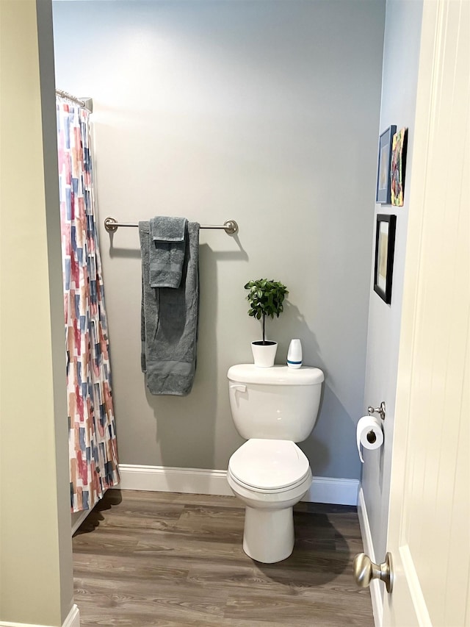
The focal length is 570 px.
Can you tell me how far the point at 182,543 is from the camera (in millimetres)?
2682

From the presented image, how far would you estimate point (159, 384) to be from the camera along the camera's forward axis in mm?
2959

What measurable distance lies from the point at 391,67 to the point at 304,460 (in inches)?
68.7

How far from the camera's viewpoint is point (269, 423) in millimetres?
2812

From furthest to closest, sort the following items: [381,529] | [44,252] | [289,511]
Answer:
[289,511]
[381,529]
[44,252]

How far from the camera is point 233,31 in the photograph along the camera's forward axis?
2.76 meters

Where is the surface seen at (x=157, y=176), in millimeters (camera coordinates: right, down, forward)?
(-400, -709, 2920)

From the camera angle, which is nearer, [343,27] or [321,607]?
[321,607]

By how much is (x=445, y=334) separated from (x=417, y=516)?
29 cm

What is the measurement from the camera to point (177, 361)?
2.93 m

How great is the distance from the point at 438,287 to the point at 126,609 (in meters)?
2.03

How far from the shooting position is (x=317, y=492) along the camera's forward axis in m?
3.07

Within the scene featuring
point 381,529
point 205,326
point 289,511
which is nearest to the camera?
point 381,529

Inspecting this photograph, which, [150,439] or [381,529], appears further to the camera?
[150,439]

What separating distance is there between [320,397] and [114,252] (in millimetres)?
1323

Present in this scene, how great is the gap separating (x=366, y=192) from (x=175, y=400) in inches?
58.4

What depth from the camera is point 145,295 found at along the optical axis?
290 centimetres

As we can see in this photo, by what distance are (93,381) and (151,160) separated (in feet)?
3.81

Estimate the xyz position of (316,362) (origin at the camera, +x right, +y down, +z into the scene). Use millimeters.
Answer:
(425, 257, 2961)

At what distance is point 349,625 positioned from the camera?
2.14 m

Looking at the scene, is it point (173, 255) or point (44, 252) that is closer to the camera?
point (44, 252)

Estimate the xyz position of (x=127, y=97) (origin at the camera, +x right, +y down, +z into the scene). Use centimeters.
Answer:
(-55, -109, 287)

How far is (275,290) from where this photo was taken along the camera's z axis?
281cm
